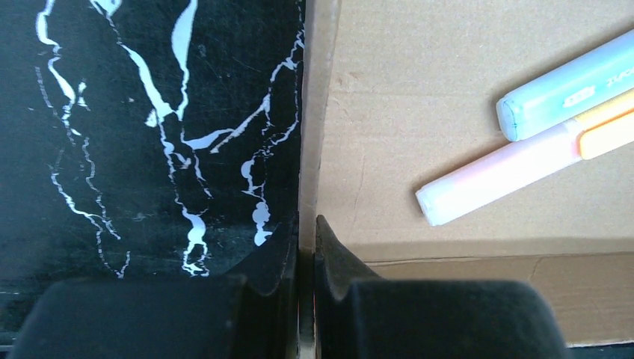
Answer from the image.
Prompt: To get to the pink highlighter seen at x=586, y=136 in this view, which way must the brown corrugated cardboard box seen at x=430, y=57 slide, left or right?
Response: Right

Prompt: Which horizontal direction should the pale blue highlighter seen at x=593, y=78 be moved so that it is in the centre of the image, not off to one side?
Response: Left

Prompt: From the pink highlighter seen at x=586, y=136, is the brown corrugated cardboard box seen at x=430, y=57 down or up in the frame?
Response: Up

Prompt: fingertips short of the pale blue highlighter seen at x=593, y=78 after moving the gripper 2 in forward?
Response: No

